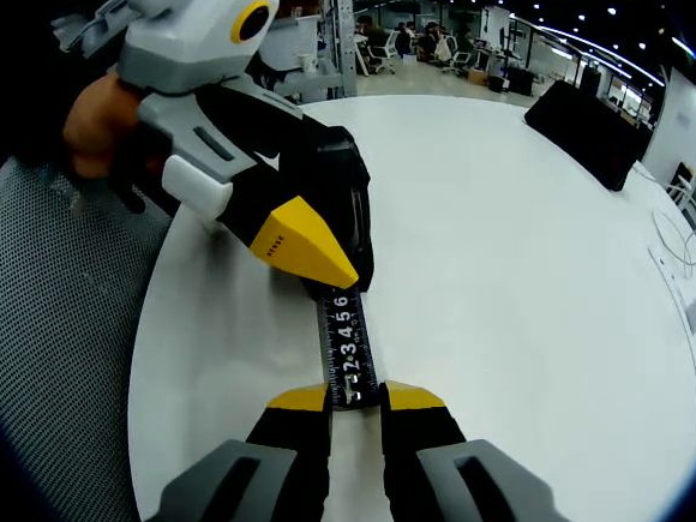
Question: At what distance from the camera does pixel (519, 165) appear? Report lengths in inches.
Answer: 9.9

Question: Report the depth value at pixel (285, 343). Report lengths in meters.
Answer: 0.142

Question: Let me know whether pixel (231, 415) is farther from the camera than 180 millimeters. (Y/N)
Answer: N

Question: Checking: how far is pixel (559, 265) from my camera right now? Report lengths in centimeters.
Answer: 15.8

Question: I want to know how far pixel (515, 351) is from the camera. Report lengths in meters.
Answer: 0.125

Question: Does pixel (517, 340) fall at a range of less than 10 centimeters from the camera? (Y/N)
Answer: N

